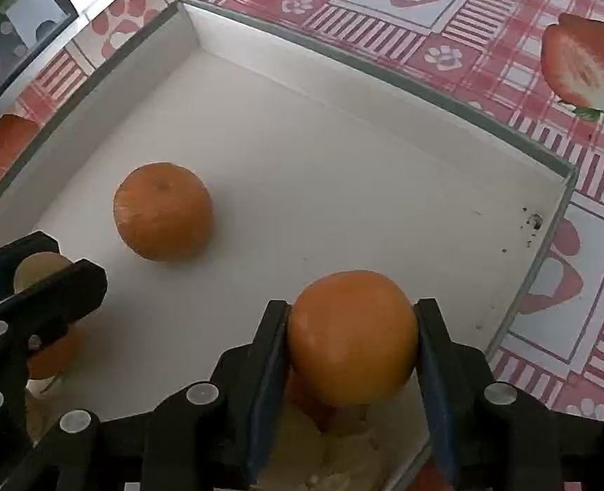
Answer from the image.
does the spot at [584, 204] sit closer to the lens than the spot at [397, 356] does
Write 1 for yes and 0 for no.
0
distance from camera to the spot at [452, 152]? Roughly is fine. Say it as you would aloud.
Sixteen centimetres
I'm checking: the spot at [145, 281] further than 10 centimetres from the camera? Write 1 for yes and 0 for no.
1
What distance is the spot at [69, 285] from the camera at? Roughly is fine. Say it as you would aloud.
Thirteen centimetres
If I'm looking through this camera, how far away is the spot at [344, 92]? Roughly is fine. Say it as you would aloud.
Seventeen centimetres
I'm wondering how far the spot at [584, 204] is from the spot at [397, 356]. Roughly is fine. Say it as you would aloud.
Eleven centimetres
